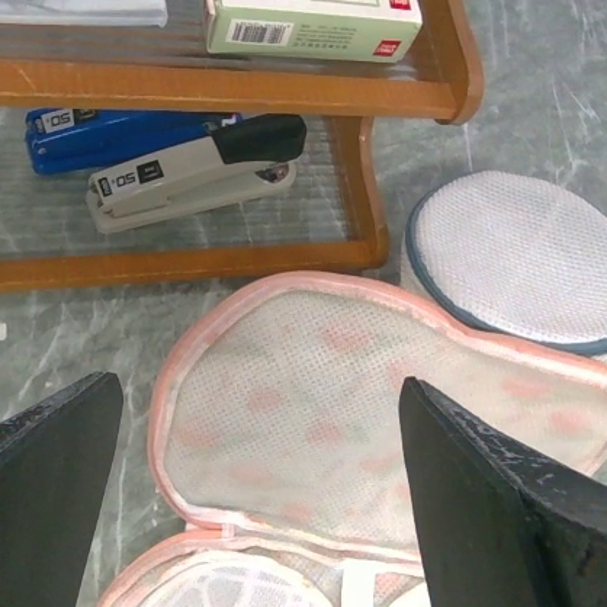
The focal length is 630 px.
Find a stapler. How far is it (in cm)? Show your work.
Position in the image: (228, 169)
Opposite edges: (88, 199), (303, 145)
Apparent span = sqrt((303 - 88)**2 + (199 - 145)**2) = 222 px
True span ~ 14.8 cm
Depth = focal length * true span / apparent span = 630 * 14.8 / 222 = 42.0 cm
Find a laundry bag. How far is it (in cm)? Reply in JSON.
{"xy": [519, 256], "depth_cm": 40.8}
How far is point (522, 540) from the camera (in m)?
0.075
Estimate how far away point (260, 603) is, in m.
0.382
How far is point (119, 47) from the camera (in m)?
0.299
